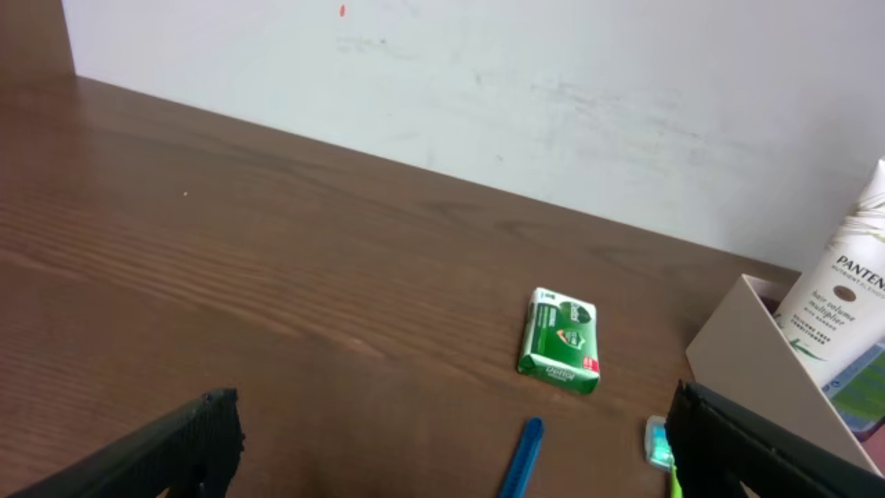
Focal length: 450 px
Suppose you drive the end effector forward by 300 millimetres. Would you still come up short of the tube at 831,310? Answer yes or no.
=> No
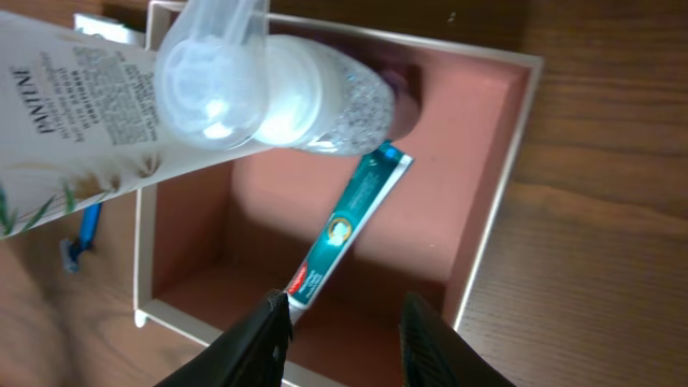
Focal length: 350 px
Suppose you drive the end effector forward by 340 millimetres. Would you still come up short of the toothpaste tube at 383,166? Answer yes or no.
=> No
